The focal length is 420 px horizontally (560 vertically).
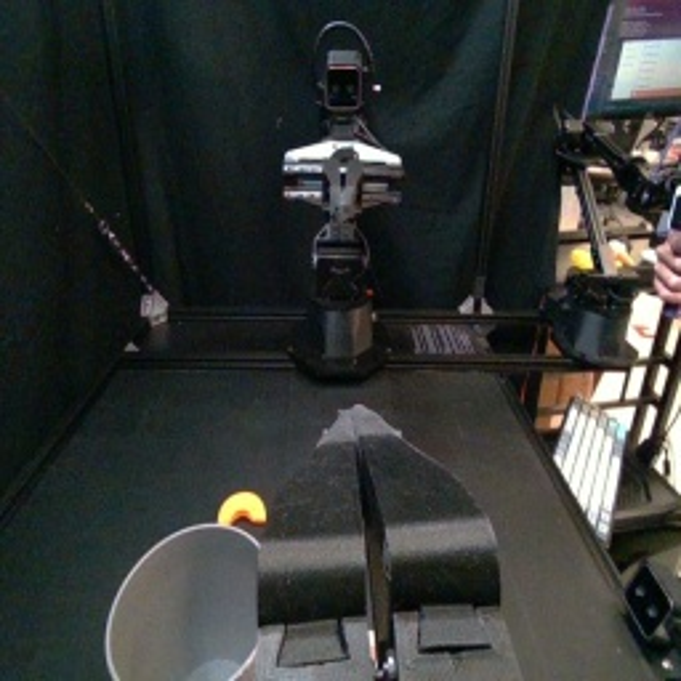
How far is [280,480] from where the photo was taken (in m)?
0.611
